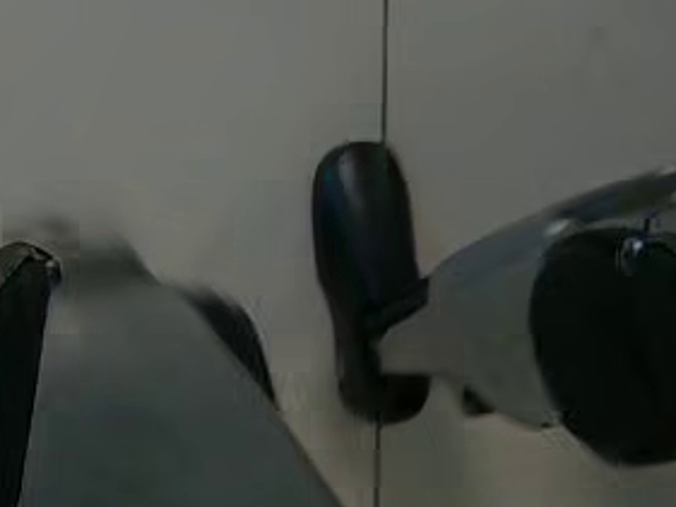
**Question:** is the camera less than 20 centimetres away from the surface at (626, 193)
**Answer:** Nope.

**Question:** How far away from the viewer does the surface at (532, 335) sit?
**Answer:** Approximately 39 centimetres.

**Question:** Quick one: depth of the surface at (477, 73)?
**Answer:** Approximately 72 centimetres.

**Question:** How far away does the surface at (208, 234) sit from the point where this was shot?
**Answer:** Approximately 67 centimetres.

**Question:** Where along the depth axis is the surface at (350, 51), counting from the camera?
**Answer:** Approximately 69 centimetres.

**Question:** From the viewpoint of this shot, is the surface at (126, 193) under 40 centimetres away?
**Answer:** Nope.

